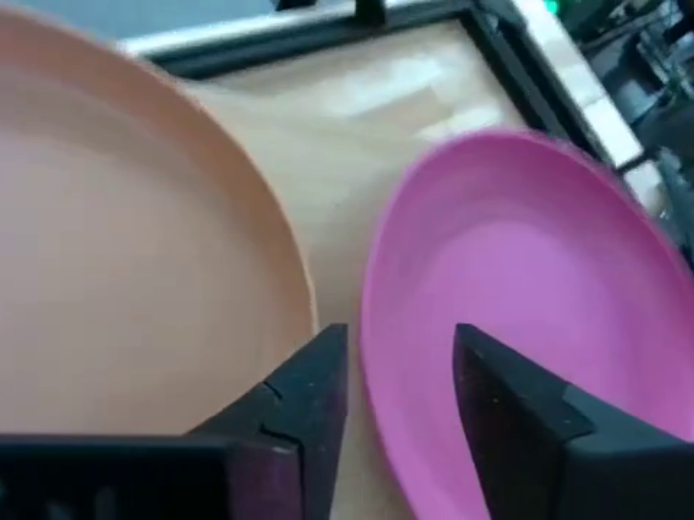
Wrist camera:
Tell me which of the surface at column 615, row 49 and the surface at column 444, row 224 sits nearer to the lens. That's the surface at column 444, row 224.
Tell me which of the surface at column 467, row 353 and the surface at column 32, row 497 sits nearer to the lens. That's the surface at column 32, row 497.
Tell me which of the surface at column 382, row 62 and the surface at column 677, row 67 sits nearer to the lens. That's the surface at column 382, row 62.
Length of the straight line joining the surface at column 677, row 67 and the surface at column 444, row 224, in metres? Close to 2.572 m.
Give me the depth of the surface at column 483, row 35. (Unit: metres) Around 0.493 m.
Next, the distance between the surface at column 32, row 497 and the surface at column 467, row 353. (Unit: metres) ~0.072 m
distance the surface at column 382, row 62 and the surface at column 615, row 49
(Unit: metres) I get 2.107 m.
